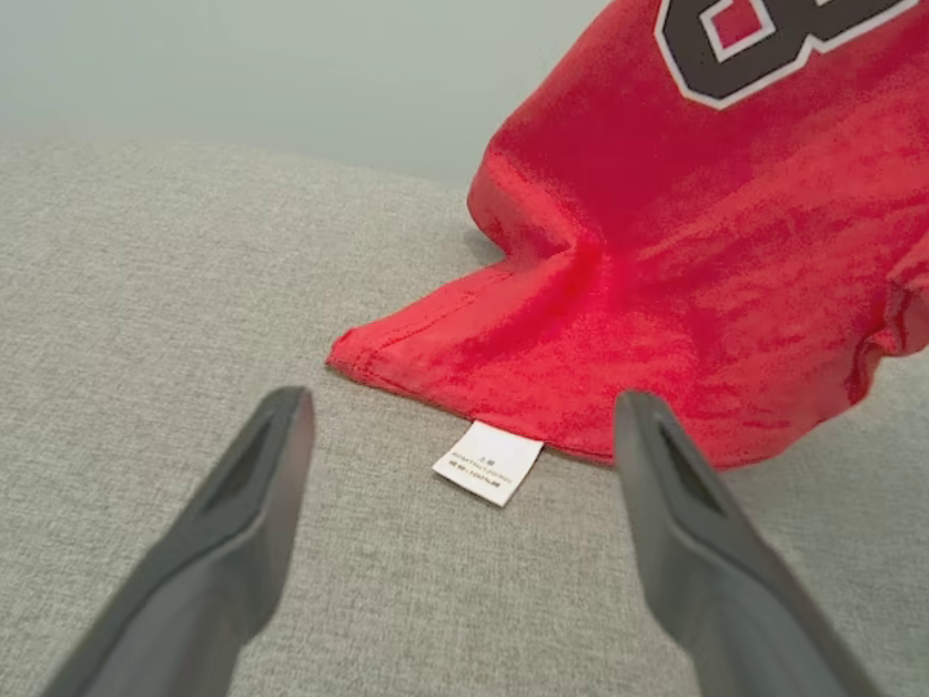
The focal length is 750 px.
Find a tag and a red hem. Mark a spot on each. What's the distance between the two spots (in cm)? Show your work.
Tag: pixel (489, 461), depth: about 24.7 cm
Red hem: pixel (625, 353), depth: about 27.1 cm
Offset across the image: about 6.2 cm
Depth offset = 27.1 - 24.7 = 2.4 cm
Total distance = sqrt(offset across the image^2 + depth offset^2) = sqrt(6.2^2 + 2.4^2) = 6.6 cm
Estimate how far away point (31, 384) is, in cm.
25.0
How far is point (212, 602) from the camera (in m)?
0.074
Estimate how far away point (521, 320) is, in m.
0.276
